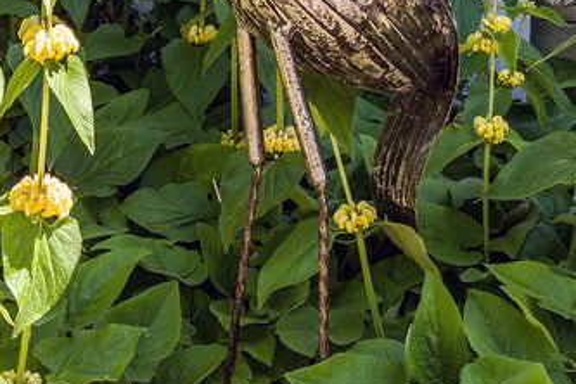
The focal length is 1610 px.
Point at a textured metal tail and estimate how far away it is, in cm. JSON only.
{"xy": [410, 144], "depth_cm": 222.8}
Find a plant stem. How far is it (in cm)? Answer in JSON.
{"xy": [485, 158], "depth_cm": 244.1}
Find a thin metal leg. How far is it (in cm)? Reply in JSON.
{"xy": [249, 220], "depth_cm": 216.6}
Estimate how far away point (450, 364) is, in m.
2.132
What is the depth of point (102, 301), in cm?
220.3
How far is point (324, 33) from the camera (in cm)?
204.2
